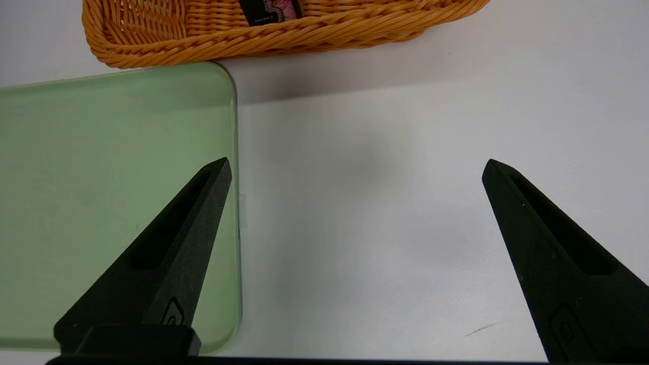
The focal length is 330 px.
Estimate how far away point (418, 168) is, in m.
0.281
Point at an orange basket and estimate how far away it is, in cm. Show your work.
Position in the image: (145, 33)
Edge pixels: (85, 34), (421, 34)
Size in pixels = 421 − 85 = 336 px
Actual size ≈ 26.5 cm
Depth = focal length × actual size / size in pixels = 330 × 26.5 / 336 = 26.0 cm
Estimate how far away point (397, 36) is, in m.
0.272
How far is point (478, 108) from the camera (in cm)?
27.7
